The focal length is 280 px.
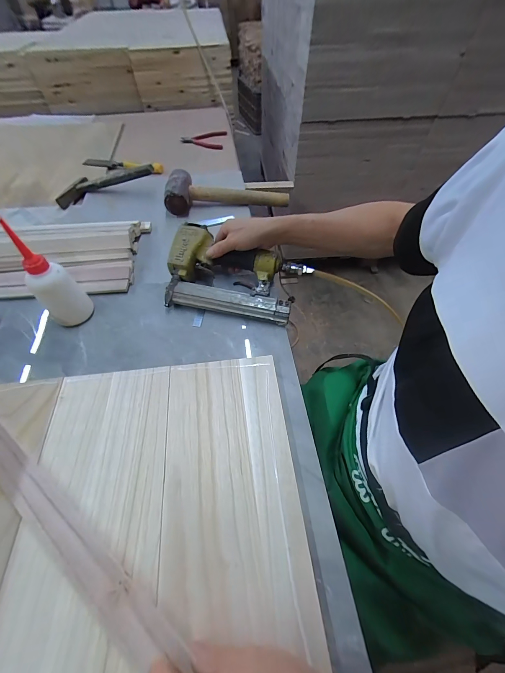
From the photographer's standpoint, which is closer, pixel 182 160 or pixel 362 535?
pixel 362 535

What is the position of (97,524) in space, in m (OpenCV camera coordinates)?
(-0.166, 0.202, 0.296)

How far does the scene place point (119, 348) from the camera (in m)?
0.439

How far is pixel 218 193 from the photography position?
0.632m

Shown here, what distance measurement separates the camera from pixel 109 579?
0.267m

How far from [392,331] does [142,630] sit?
1.267 meters

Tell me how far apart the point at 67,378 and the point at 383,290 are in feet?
4.396

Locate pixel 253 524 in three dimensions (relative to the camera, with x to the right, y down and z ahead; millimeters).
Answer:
(1, 206, 302)

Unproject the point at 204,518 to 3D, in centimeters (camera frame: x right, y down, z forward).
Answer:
(-5.3, 20.1, 30.5)

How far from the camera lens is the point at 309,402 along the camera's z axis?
0.442 m

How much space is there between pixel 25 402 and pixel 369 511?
18.57 inches

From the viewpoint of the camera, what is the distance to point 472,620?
0.986 feet

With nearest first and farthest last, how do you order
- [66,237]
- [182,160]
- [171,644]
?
1. [171,644]
2. [66,237]
3. [182,160]

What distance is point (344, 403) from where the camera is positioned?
0.433 metres

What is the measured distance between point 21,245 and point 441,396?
499 millimetres

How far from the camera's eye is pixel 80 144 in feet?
3.240

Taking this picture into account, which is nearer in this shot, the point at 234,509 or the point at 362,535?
the point at 234,509

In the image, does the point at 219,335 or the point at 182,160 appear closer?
the point at 219,335

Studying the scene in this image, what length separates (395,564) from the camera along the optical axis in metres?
0.327

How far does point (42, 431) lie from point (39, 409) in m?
0.035

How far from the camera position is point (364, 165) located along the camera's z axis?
1.028 meters

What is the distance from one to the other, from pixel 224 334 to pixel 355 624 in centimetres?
36.6

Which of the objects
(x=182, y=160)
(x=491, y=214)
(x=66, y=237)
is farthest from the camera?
(x=182, y=160)
